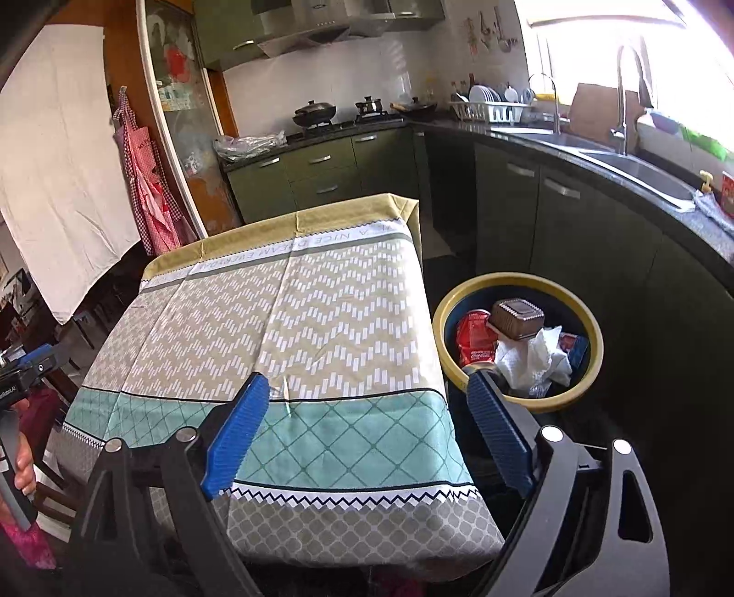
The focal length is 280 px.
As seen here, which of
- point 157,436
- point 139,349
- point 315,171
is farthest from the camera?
point 315,171

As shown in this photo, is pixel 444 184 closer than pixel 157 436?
No

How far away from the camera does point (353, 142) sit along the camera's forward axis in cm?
162.4

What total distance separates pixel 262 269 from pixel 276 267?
0.026 m

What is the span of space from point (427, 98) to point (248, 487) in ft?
8.296

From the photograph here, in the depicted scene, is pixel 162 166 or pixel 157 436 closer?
pixel 157 436

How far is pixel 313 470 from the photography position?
19.0 cm

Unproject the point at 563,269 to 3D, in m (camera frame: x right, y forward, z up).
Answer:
(0.525, 0.611, 0.089)

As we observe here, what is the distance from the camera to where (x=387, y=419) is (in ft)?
0.704

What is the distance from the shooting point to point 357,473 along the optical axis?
183 mm

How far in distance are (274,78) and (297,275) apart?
220.1 cm

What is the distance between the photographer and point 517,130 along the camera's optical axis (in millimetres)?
862

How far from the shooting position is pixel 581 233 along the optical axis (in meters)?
0.504

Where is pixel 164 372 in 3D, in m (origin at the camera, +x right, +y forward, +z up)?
(-0.266, 0.300, -0.093)

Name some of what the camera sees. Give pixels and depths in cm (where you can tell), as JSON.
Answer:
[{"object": "red can wrapper", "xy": [475, 338], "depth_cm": 34.6}, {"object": "patterned cloth", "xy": [298, 322], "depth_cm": 32.8}, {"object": "brown plastic tub", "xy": [516, 318], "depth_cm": 30.8}, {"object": "sink", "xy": [642, 170]}]

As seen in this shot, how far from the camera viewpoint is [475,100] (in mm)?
1224

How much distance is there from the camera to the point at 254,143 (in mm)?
1575

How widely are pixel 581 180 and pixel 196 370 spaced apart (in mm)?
785
